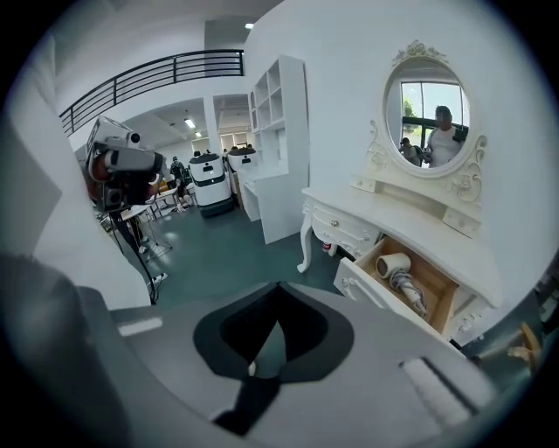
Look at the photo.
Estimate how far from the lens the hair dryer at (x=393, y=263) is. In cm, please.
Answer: Approximately 33.1 centimeters.
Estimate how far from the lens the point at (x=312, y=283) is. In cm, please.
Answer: Approximately 105.8 centimeters.
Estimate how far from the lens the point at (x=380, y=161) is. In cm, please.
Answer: Approximately 64.7 centimeters.
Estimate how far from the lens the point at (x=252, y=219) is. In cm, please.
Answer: Approximately 204.1 centimeters.
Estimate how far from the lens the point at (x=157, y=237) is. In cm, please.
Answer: Approximately 182.0 centimeters.
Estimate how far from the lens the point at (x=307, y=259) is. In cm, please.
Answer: Approximately 105.2 centimeters.
